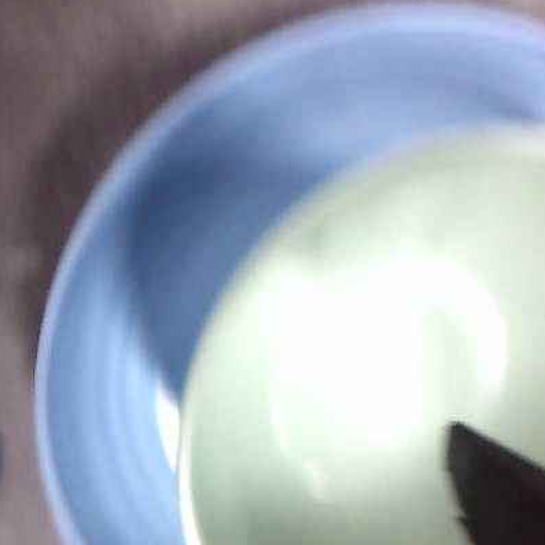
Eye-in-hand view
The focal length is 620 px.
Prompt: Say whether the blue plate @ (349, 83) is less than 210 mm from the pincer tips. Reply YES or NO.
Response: YES.

